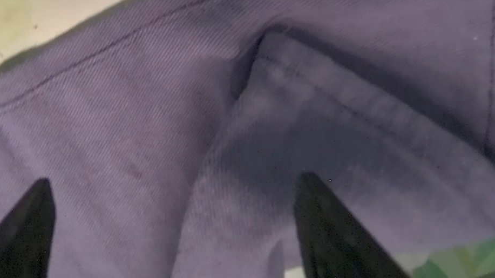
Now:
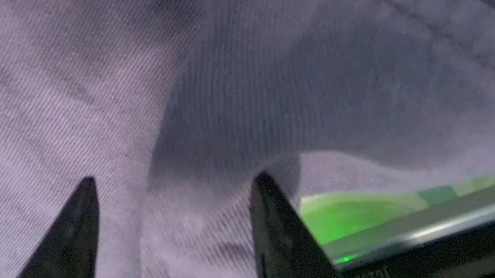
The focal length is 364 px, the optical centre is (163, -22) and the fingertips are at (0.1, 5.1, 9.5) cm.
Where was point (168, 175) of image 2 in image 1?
[195, 239]
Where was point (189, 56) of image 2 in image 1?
[212, 144]
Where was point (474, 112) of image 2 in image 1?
[416, 191]
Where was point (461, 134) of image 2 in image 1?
[408, 207]
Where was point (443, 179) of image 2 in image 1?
[404, 247]
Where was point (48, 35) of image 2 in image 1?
[113, 125]
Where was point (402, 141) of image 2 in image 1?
[364, 210]
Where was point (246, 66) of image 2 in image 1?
[252, 152]
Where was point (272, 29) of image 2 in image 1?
[269, 126]
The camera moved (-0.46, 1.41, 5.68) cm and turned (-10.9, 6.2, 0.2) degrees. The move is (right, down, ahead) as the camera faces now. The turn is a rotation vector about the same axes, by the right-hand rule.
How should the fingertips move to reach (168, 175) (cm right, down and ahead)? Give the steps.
In image 1: (195, 239)
Lens distortion: small, but non-square pixels can throw off triangulation
Estimated depth ≈ 11.4 cm
Right of the camera ≈ 0.2 cm
Down from the camera ≈ 5.8 cm
Offset = (right, down, depth) − fingertips = (0.2, 5.8, 11.4) − (0.1, 5.1, 9.5) = (0.1, 0.7, 1.9) cm
Would closing now pinch that exact spot? maybe
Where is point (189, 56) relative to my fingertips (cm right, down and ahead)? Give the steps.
In image 1: (212, 144)
Lens distortion: small
With the camera's turn undone = (212, 144) rotated by (10.9, -6.2, -0.2) degrees = (171, 65)
Parallax in x = 171 − 189 = -18 px
Pixels from centre = 171 − 163 = 8 px
Depth = (focal length × move right − pixels from centre × move ahead) / parallax = (364 × (-0.46) − 8 × 5.68) / (-18) = (-167.44 − 45.44) / (-18) = -212.88 / (-18) = 11.8 cm
Right of the camera = (x − centre x) × depth / focal length = (189 − 163) × 11.8 / 364 = 0.8 cm
Down from the camera = (y − centre y) × depth / focal length = (56 − (-22)) × 11.8 / 364 = 2.5 cm
Offset = (right, down, depth) − fingertips = (0.8, 2.5, 11.8) − (0.1, 5.1, 9.5) = (0.7, -2.6, 2.3) cm
Would closing now pinch that exact spot? no
